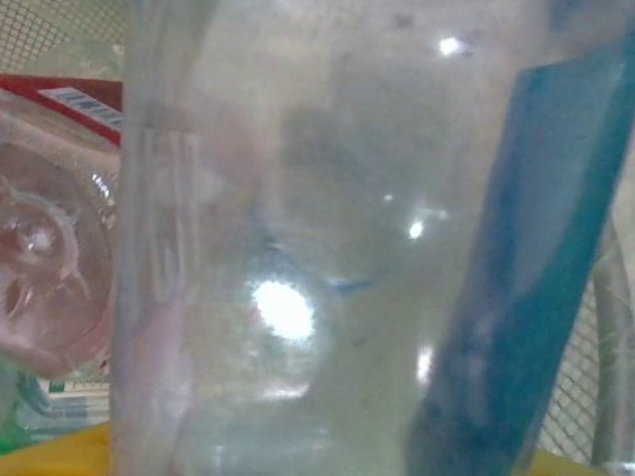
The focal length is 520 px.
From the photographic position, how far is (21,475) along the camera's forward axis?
6.5 cm

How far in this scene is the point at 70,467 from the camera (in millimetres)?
68

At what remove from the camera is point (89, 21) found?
174mm

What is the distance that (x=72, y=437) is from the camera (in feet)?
0.247

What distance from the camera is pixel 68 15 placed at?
0.561 feet

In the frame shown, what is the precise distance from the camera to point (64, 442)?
7.3cm
